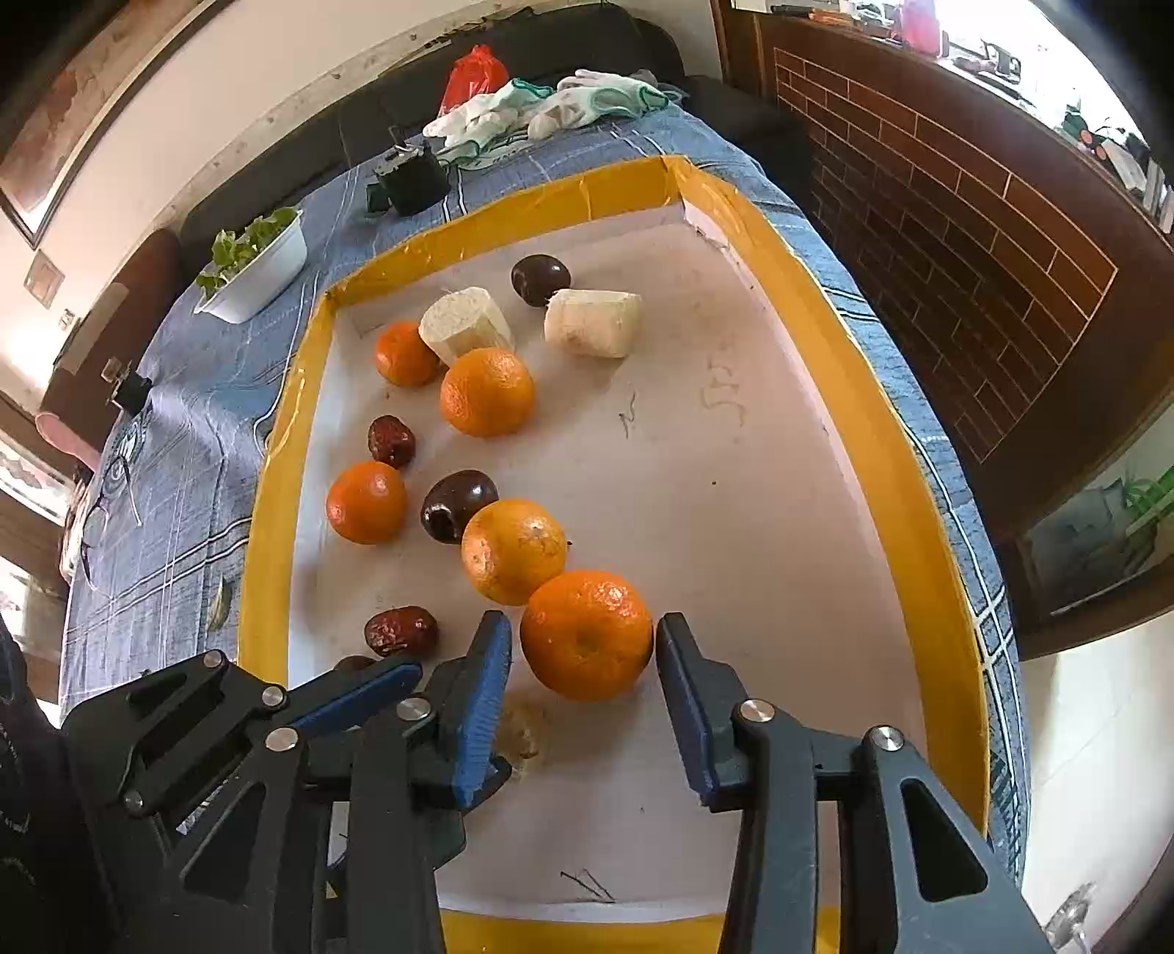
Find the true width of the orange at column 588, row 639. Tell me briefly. The physical width of the orange at column 588, row 639 comes out to 0.035 m.
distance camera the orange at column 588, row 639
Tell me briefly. The orange at column 588, row 639 is at a depth of 0.110 m.
